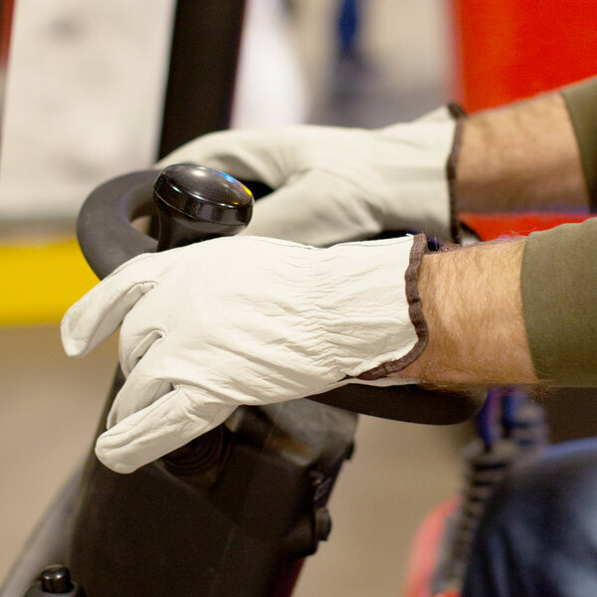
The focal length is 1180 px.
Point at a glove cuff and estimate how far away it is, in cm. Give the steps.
Position in the image: (412, 314)
Edge pixels: (394, 372), (426, 237)
Size in the image = √((426 − 394)² + (372 − 237)²) = 139 px
Actual size ≈ 8.0 cm
Depth = focal length × actual size ÷ size in the image = 1180 × 8.0 ÷ 139 = 67.9 cm
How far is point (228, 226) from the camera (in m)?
0.72
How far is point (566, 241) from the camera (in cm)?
67.8
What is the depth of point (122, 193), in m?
0.81
